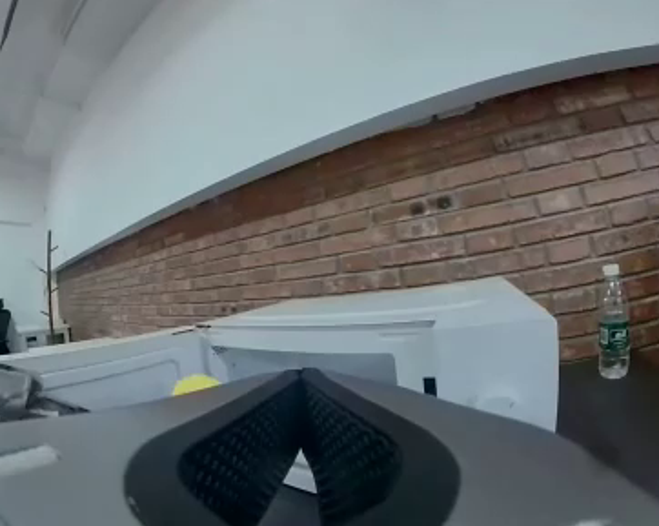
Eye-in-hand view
**Question:** Any microwave in view? Write 1 for yes and 0 for no.
**Answer:** 1

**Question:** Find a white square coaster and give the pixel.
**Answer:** white square coaster not visible

